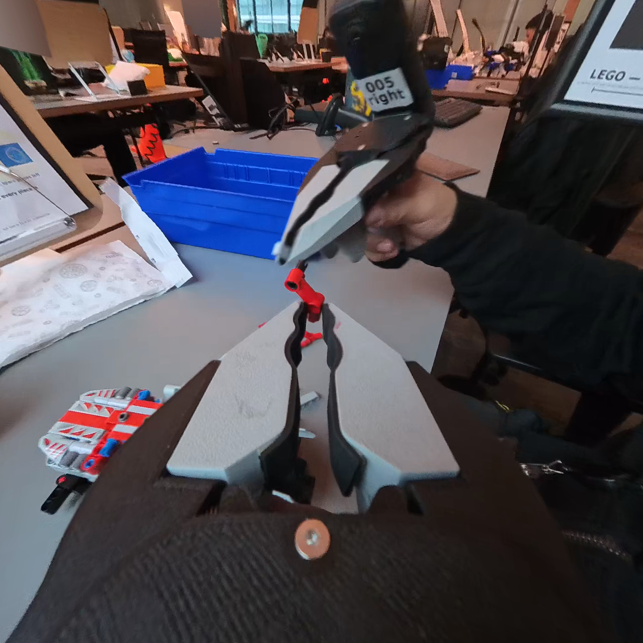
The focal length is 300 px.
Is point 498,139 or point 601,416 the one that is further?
point 498,139

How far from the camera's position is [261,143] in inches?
30.32

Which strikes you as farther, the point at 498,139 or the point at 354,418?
the point at 498,139

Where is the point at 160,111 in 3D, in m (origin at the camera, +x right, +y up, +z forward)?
(-0.957, 1.235, 1.792)

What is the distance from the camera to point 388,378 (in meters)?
0.09

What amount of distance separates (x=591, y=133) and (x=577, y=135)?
0.093ft

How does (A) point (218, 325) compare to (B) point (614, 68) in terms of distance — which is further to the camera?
(B) point (614, 68)

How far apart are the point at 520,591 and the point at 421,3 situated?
19.252 ft

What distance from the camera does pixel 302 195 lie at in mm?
242

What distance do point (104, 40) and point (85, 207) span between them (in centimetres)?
183.4

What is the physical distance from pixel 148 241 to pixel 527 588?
550mm

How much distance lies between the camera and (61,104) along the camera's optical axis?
1.39 m

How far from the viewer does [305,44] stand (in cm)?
295.1

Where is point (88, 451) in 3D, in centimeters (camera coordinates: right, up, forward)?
(-13.8, -7.8, 17.0)

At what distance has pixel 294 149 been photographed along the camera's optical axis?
741 mm

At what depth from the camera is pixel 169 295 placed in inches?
15.79

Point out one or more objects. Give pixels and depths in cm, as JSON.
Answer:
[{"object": "small dark pin", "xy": [301, 266], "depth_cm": 14.5}, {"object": "blue bin", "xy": [215, 202], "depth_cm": 42.9}, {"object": "instruction stand", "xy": [12, 164], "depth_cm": 36.2}, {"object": "grey table", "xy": [207, 324], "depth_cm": 36.0}, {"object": "red angled connector", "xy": [305, 290], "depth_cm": 13.8}]

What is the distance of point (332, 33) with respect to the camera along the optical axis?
215 millimetres
